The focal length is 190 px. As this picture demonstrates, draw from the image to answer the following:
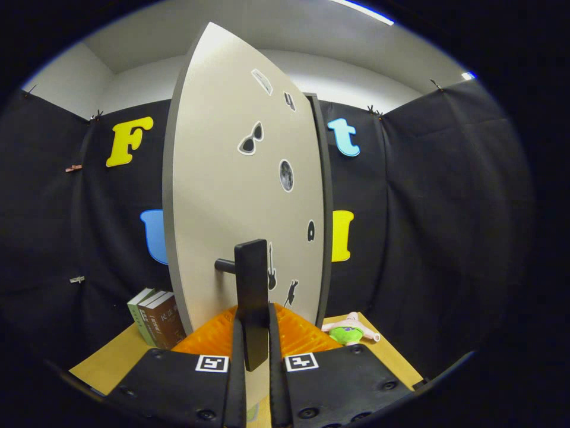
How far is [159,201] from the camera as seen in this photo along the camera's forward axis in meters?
0.74

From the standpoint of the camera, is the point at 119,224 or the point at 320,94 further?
the point at 320,94

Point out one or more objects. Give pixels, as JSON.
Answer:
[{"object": "small plush toy", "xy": [350, 332]}, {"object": "cabinet door", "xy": [228, 196]}, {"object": "wooden table", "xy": [109, 362]}]

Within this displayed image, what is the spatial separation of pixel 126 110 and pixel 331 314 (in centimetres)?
182.5

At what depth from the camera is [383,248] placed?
1.03m

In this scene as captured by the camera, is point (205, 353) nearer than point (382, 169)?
Yes

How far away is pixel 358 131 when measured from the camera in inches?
38.48

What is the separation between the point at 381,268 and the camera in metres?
1.04

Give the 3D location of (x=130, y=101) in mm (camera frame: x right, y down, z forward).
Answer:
(-959, -891, 759)

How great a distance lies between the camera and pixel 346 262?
972mm

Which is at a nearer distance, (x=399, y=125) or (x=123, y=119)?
(x=123, y=119)

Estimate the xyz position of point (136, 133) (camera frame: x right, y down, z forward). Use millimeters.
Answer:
(-737, -499, 707)

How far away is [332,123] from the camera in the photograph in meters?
0.93

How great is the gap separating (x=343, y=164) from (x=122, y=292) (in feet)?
4.57

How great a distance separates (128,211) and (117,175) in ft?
0.76

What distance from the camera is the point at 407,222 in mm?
966

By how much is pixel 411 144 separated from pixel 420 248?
668mm

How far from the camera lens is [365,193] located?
3.231 feet
